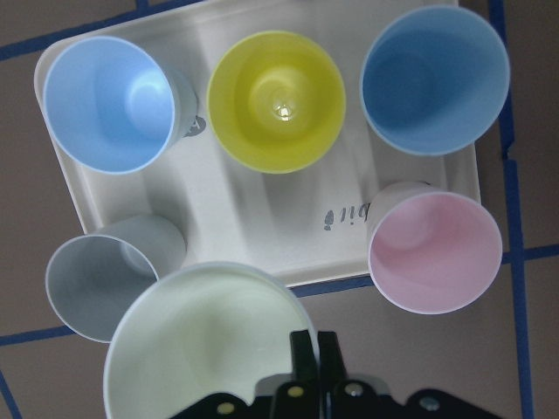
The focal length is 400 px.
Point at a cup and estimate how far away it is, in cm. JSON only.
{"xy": [100, 271], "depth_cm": 30.6}
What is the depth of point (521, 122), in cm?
29.2
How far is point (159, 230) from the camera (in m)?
0.298
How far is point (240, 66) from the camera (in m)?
0.246
